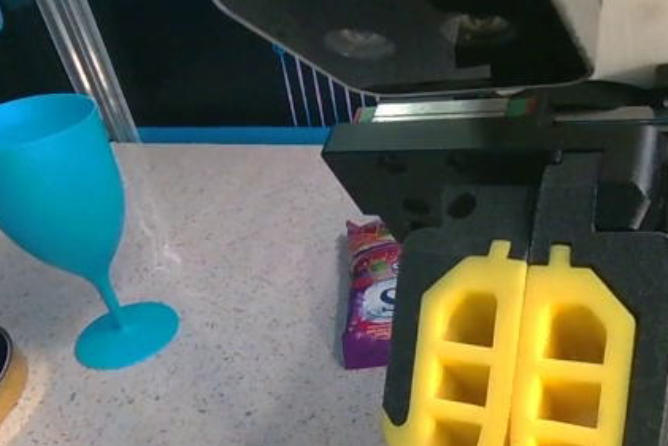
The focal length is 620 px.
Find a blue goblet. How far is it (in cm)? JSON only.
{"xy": [34, 157], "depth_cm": 32.7}
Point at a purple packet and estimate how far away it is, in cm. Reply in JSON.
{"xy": [372, 245], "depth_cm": 46.6}
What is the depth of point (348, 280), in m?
0.46
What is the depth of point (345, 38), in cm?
8.4
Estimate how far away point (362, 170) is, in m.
0.13
